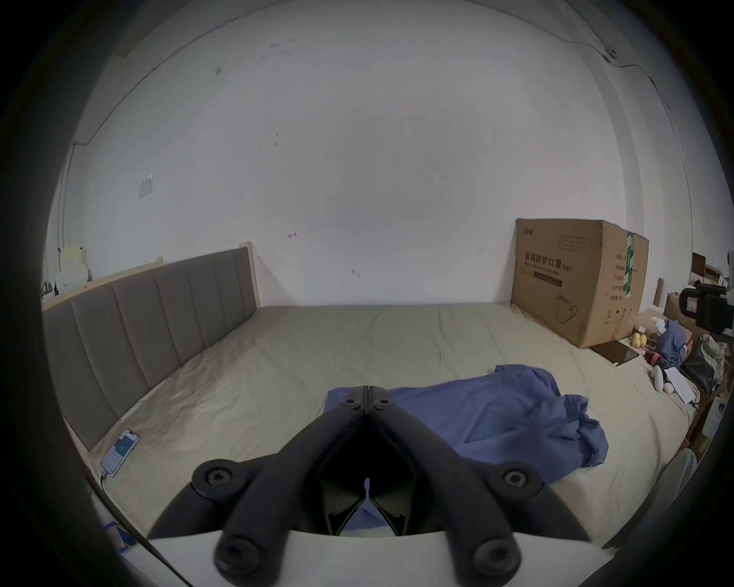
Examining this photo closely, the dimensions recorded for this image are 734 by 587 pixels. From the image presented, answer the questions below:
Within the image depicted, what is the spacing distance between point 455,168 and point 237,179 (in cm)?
121.4

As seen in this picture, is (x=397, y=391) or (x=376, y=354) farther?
(x=376, y=354)

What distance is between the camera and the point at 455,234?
105.6cm

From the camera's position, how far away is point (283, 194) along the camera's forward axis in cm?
102.6

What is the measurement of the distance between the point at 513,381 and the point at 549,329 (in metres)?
0.525

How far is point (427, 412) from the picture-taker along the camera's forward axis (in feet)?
1.376

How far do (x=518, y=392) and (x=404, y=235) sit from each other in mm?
871

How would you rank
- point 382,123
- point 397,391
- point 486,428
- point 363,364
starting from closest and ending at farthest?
1. point 486,428
2. point 397,391
3. point 363,364
4. point 382,123

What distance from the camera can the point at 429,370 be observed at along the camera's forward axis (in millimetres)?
572

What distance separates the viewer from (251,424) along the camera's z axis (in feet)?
1.248

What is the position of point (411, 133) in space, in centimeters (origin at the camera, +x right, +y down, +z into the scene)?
(22.6, -83.5, 91.5)

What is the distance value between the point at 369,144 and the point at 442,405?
115.2 centimetres

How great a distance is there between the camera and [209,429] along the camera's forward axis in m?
0.339

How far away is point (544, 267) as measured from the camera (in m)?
0.810

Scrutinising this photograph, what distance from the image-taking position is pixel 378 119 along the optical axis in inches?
35.32

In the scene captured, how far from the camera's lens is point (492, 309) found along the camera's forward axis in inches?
39.92

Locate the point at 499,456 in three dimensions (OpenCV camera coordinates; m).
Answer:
(0.245, 0.302, 0.279)

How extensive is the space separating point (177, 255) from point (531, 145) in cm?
243.6

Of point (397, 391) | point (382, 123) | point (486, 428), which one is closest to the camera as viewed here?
point (486, 428)

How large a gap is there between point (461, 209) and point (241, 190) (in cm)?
122.4

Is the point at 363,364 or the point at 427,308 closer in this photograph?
the point at 363,364

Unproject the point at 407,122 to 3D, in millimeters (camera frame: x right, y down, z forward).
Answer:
(209, -904, 896)
